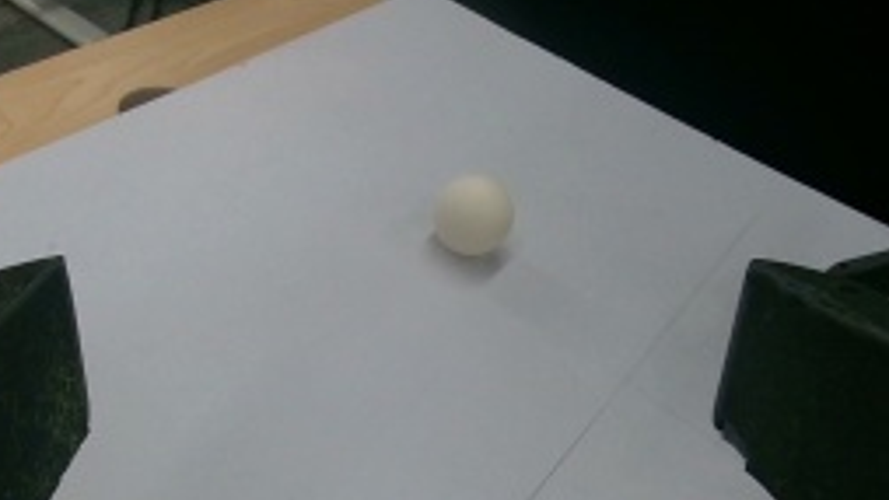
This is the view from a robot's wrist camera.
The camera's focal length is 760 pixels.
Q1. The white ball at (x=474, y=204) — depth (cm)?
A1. Approximately 36.3 cm.

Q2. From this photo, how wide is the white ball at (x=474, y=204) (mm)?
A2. Approximately 37 mm.

